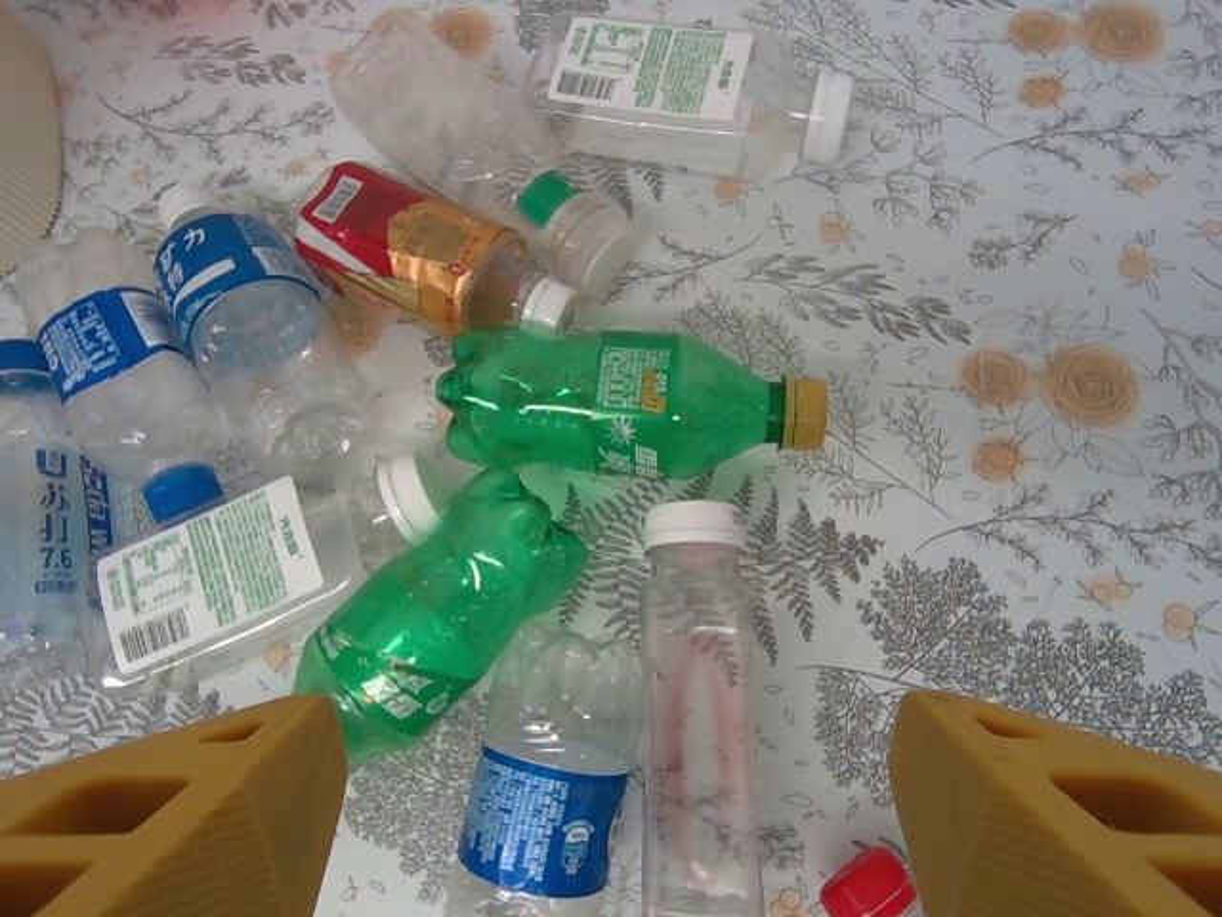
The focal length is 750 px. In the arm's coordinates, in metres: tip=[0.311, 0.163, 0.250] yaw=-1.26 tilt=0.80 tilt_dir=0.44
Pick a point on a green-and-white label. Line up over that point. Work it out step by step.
Green-and-white label: pixel (617, 65)
Spot straight below the gripper: (682, 720)
Error right in the image ≈ -0.023 m
Error up in the image ≈ 0.302 m
Image right, in the arm's axes = (cos(yaw), sin(yaw)) = (cos(-1.26), sin(-1.26)) = (0.306, -0.952)
Image up, in the arm's axes = (-sin(yaw), cos(yaw)) = (0.952, 0.306)
Move = error right × image right + error up × image up = -0.023 × (0.306, -0.952) + 0.302 × (0.952, 0.306) = (0.280, 0.114) m
Goal = tip + move = (0.311, 0.163) + (0.280, 0.114) = (0.591, 0.277) m
Distance to move = √(0.280² + 0.114²) = 0.302 m
Already lined up (within 0.02 m)? 0.302 ≥ 0.02, so no
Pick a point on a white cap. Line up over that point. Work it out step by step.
White cap: pixel (694, 520)
Spot straight below the gripper: (682, 720)
Error right in the image ≈ 0.006 m
Error up in the image ≈ 0.072 m
Image right, in the arm's axes = (cos(yaw), sin(yaw)) = (cos(-1.26), sin(-1.26)) = (0.306, -0.952)
Image up, in the arm's axes = (-sin(yaw), cos(yaw)) = (0.952, 0.306)
Move = error right × image right + error up × image up = 0.006 × (0.306, -0.952) + 0.072 × (0.952, 0.306) = (0.070, 0.016) m
Goal = tip + move = (0.311, 0.163) + (0.070, 0.016) = (0.381, 0.179) m
Distance to move = √(0.070² + 0.016²) = 0.072 m
Already lined up (within 0.02 m)? 0.072 ≥ 0.02, so no
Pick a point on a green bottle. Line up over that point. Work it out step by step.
Green bottle: pixel (625, 402)
Spot straight below the gripper: (682, 720)
Error right in the image ≈ -0.019 m
Error up in the image ≈ 0.117 m
Image right, in the arm's axes = (cos(yaw), sin(yaw)) = (cos(-1.26), sin(-1.26)) = (0.306, -0.952)
Image up, in the arm's axes = (-sin(yaw), cos(yaw)) = (0.952, 0.306)
Move = error right × image right + error up × image up = -0.019 × (0.306, -0.952) + 0.117 × (0.952, 0.306) = (0.106, 0.054) m
Goal = tip + move = (0.311, 0.163) + (0.106, 0.054) = (0.417, 0.217) m
Distance to move = √(0.106² + 0.054²) = 0.119 m
Already lined up (within 0.02 m)? 0.119 ≥ 0.02, so no
